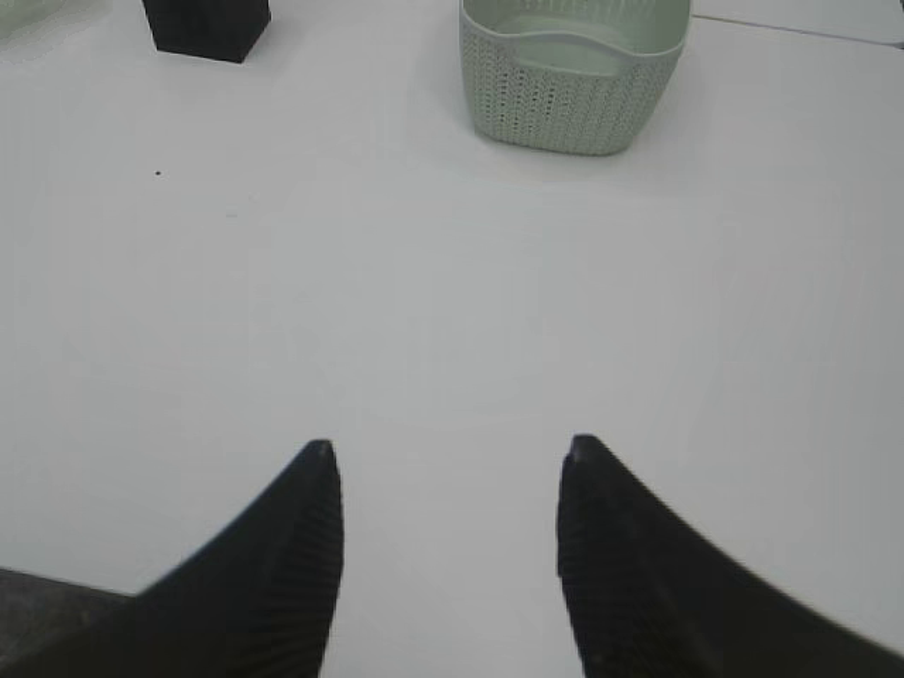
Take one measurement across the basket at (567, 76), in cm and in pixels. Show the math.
True span: about 13.7 cm
Opposite edges: (464, 77), (670, 77)
Span in the image = 670 - 464 = 206 px
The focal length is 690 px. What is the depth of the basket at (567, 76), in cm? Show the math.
Depth = focal length * true span / span in the image = 690 * 13.7 / 206 = 45.9 cm
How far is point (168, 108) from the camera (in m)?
0.511
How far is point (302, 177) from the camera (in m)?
0.476
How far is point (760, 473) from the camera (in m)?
0.368
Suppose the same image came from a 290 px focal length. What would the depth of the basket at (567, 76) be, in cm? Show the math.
Depth = focal length * true span / span in the image = 290 * 13.7 / 206 = 19.3 cm
